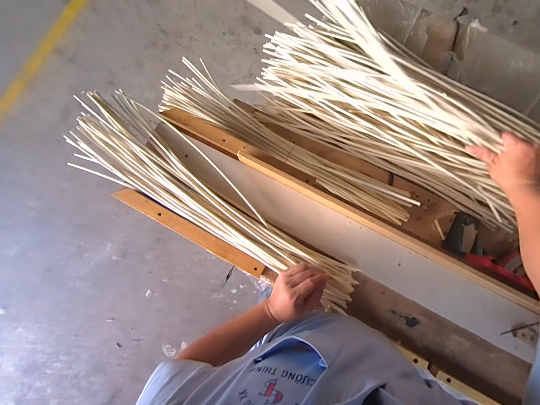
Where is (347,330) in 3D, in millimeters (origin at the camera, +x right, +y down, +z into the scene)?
(132, 218, 393)

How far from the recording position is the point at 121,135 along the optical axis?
1.831 ft

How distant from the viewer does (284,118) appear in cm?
71.0

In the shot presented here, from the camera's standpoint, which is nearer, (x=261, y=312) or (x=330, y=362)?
(x=330, y=362)

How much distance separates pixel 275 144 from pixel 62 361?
1.742 m

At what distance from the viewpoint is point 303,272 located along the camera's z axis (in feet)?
1.458

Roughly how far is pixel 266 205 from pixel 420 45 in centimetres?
71.1

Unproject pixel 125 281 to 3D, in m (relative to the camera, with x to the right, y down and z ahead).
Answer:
(-0.884, 0.487, 1.413)

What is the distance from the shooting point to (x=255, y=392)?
24.3 centimetres

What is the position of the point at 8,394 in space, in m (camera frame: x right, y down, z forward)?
(-1.430, 1.050, 1.259)

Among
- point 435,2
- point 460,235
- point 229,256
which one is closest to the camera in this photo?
point 229,256

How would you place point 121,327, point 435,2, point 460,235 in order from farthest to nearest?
point 435,2, point 121,327, point 460,235

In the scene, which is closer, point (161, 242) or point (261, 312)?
point (261, 312)

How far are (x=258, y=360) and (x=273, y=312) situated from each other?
15.2 centimetres

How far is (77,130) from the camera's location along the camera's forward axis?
0.579m

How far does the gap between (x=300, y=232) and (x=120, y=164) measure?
1.515 feet

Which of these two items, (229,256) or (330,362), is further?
(229,256)

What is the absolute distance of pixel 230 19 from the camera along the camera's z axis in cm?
163.1

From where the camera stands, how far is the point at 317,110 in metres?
0.647

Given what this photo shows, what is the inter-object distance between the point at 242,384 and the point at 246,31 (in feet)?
6.424

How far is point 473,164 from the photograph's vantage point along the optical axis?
1.860ft

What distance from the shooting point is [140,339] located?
133.3 centimetres

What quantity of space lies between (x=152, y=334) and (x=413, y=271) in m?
1.445
